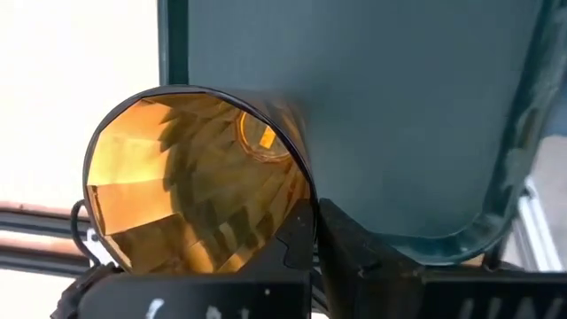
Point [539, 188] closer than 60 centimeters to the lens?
yes
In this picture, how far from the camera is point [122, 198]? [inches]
Around 5 inches.
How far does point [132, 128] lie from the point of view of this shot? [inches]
Estimated at 5 inches.
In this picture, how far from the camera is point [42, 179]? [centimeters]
Looks like 33 centimeters.
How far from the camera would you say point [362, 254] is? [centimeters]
The depth is 6 centimeters.
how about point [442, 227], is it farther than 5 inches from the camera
yes
